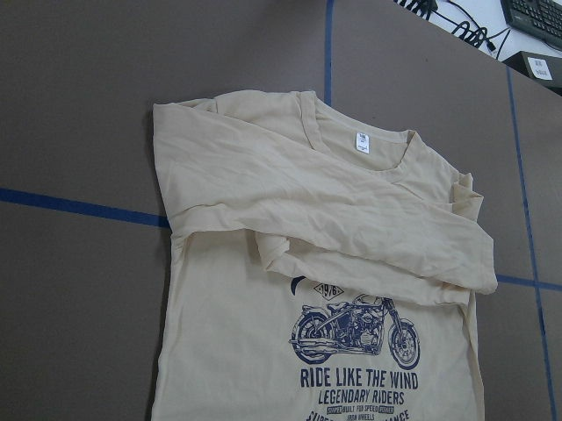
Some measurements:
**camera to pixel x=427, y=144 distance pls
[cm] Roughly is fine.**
58 cm.

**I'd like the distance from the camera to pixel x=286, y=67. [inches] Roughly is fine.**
19 in.

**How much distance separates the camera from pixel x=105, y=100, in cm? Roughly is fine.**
36 cm.

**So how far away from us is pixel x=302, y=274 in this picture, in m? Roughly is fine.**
0.41 m.

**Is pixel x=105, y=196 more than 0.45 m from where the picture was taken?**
Nope.

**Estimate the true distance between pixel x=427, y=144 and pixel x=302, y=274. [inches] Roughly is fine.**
12 in.

